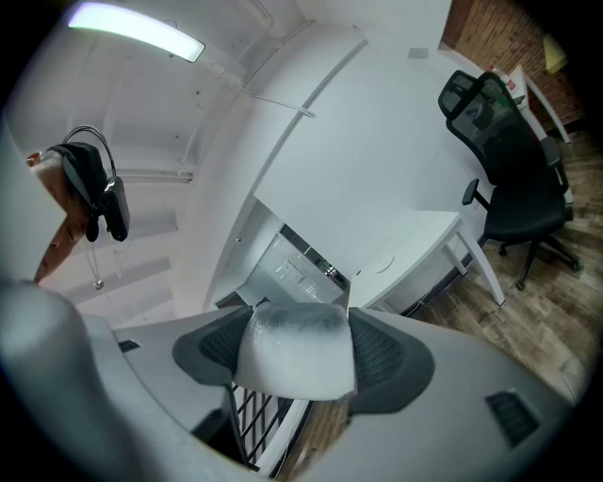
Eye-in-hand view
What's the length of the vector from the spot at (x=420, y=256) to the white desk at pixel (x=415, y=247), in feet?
0.4 ft
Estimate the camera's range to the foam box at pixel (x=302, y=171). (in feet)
Foam box not visible
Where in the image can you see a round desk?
Not in view
